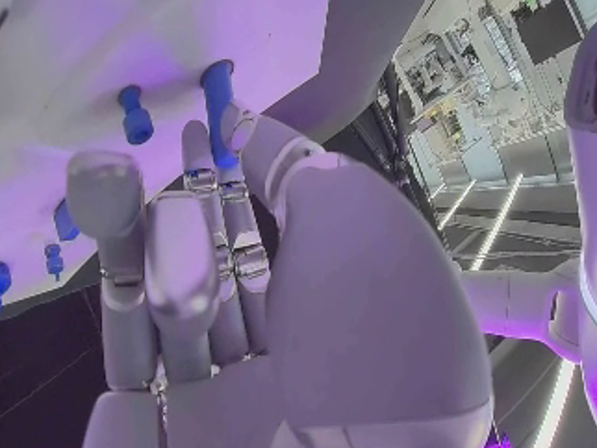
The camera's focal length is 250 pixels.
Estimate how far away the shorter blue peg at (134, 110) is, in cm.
9.7
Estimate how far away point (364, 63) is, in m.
0.301
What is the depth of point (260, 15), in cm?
12.0
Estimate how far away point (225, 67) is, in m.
0.127
